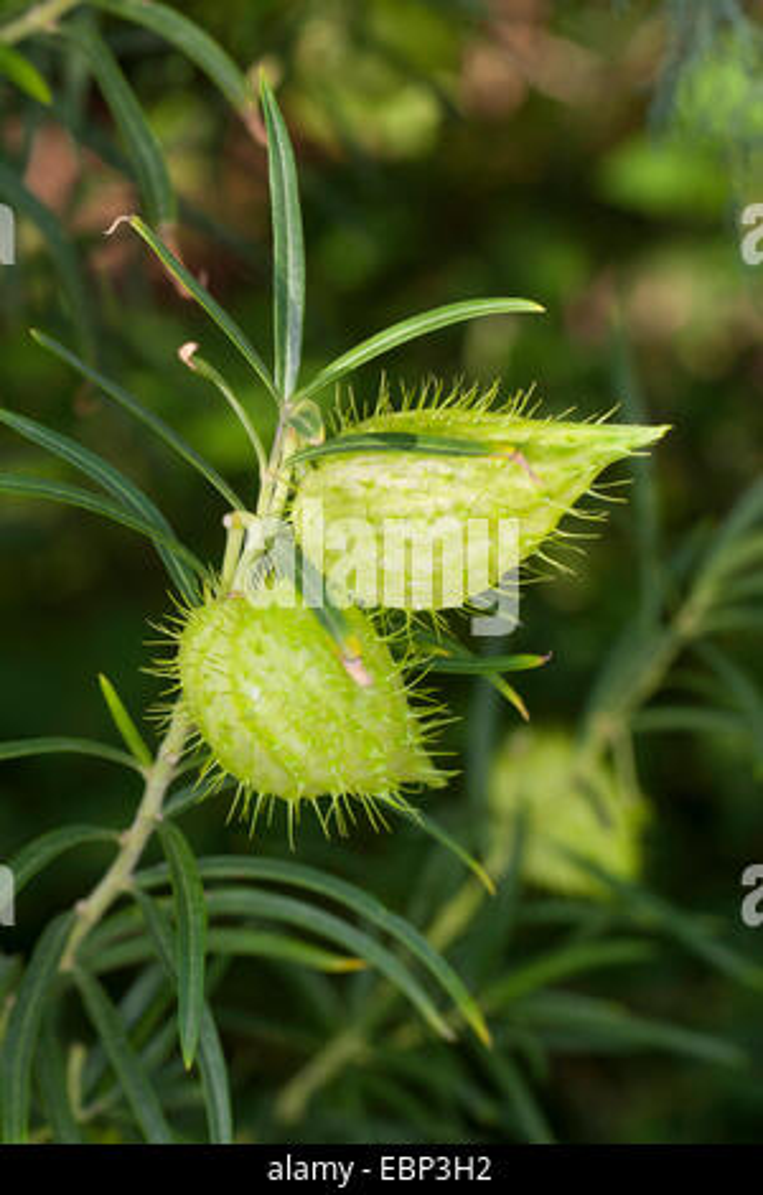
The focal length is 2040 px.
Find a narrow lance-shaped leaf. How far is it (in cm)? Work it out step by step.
Pixel: (349, 901)
Endpoints: (141, 873), (487, 1028)
Apparent size = sqrt((487 - 141)**2 + (1028 - 873)**2) = 379 px
Actual size ~ 6.8 cm
Distance from the camera = focal length * actual size / apparent size = 2040 * 6.8 / 379 = 36.6 cm
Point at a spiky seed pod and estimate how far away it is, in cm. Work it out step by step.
Pixel: (451, 499)
Endpoints: (303, 547), (665, 428)
Apparent size = sqrt((665 - 303)**2 + (547 - 428)**2) = 381 px
Actual size ~ 6.0 cm
Distance from the camera = focal length * actual size / apparent size = 2040 * 6.0 / 381 = 32.1 cm
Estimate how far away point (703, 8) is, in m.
0.48
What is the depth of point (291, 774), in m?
0.33
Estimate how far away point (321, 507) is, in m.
0.32
